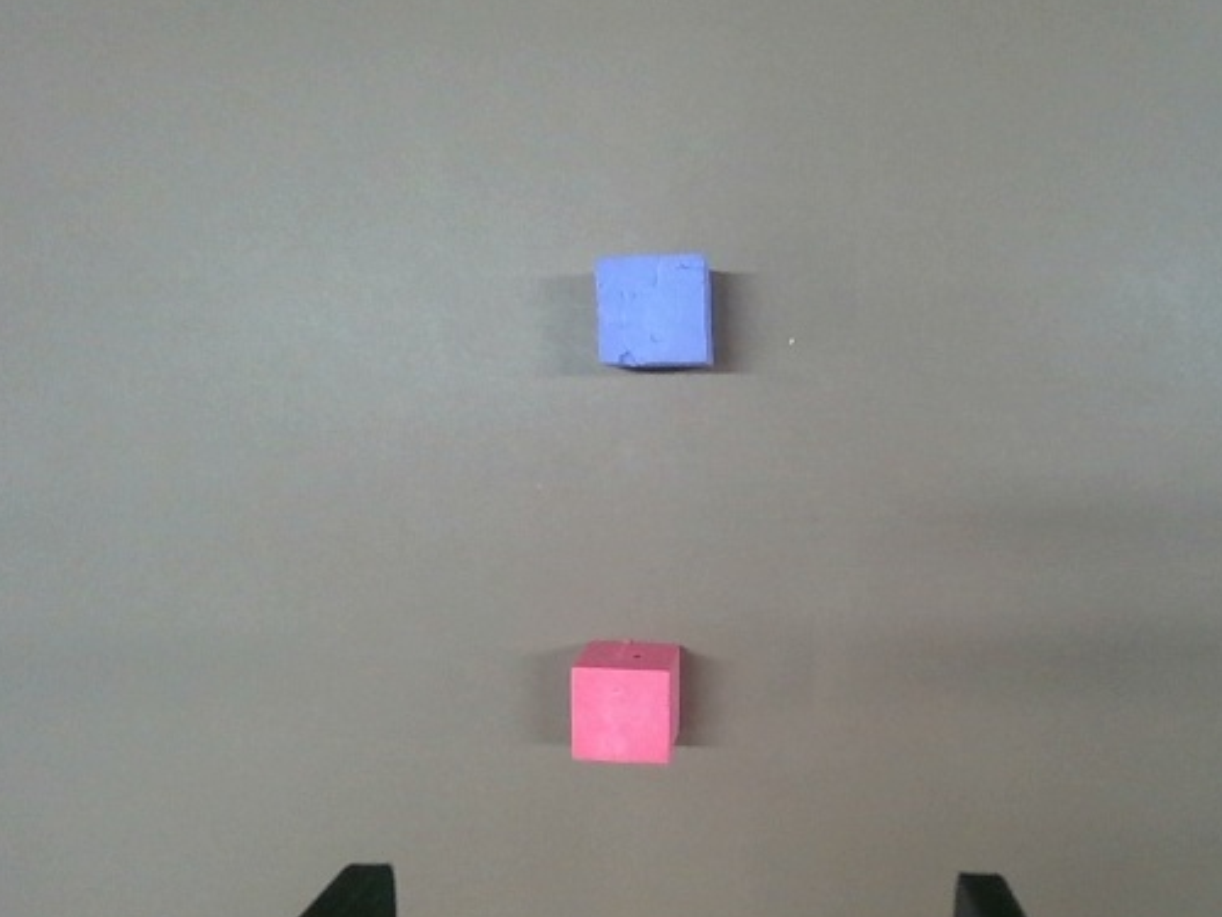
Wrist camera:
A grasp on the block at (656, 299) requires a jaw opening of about 2.4 inches.
